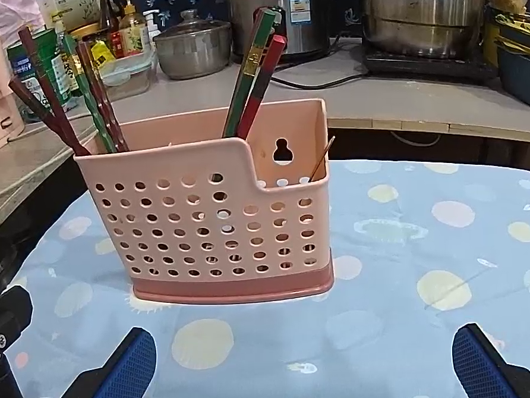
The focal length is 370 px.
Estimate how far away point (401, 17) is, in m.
0.602
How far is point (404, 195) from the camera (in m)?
0.414
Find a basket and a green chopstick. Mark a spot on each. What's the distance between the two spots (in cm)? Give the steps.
Basket: pixel (208, 219), depth ≈ 25.7 cm
Green chopstick: pixel (267, 21), depth ≈ 17.5 cm
Difference in the image plane ≈ 11.6 cm
Depth difference = 25.7 − 17.5 = 8.2 cm
Distance = √(difference in the image plane² + depth difference²) = √(11.6² + 8.2²) = 14.2 cm
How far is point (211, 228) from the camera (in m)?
0.262
